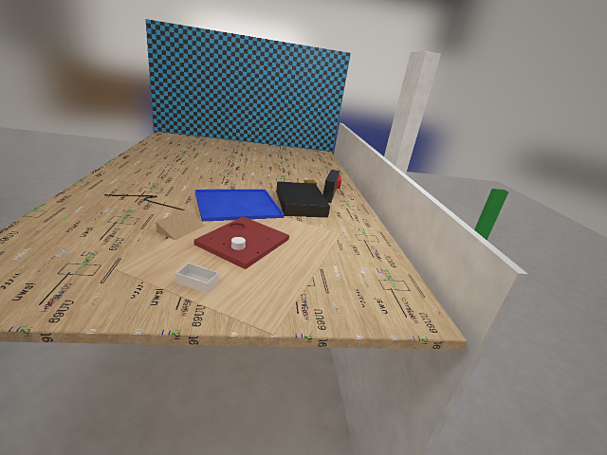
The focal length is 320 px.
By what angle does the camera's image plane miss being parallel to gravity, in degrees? ~27°
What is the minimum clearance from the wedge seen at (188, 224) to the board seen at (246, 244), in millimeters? ~52 mm
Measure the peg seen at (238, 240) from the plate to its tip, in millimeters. ~19 mm
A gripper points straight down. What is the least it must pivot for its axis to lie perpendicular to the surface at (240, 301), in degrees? ~0°
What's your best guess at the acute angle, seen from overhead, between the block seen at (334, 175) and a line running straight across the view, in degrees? ~78°
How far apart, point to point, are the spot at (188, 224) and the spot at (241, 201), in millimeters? ~263 mm
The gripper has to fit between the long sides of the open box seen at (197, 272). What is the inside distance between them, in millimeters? ~42 mm
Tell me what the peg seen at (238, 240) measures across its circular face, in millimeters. ~36 mm
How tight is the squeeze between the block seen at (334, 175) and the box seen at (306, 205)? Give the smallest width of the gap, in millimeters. ~14 mm
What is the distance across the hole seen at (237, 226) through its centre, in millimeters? ~46 mm
